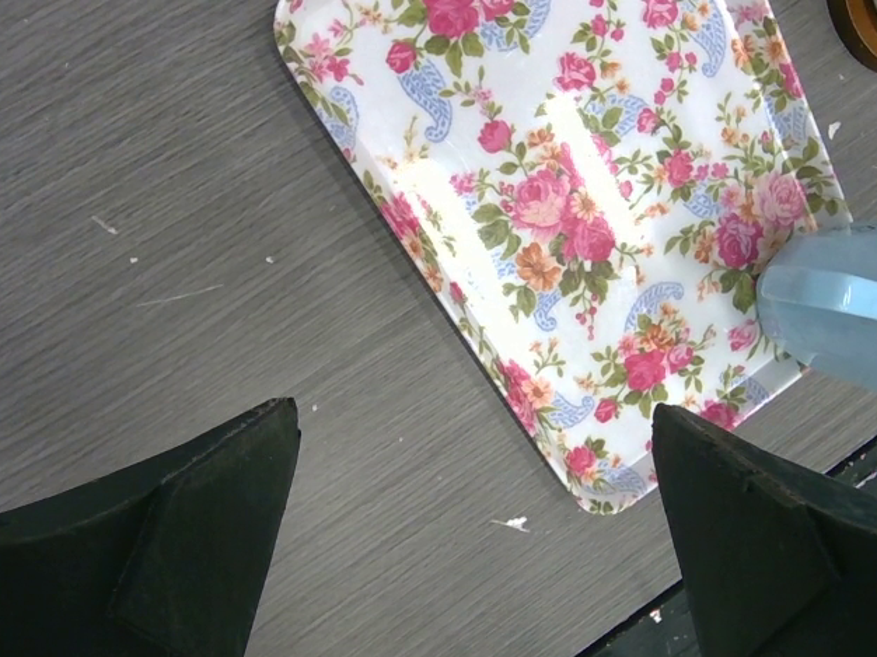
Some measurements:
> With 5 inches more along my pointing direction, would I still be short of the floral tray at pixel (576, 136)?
yes
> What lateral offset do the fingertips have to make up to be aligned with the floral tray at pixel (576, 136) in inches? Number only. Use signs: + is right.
1.9
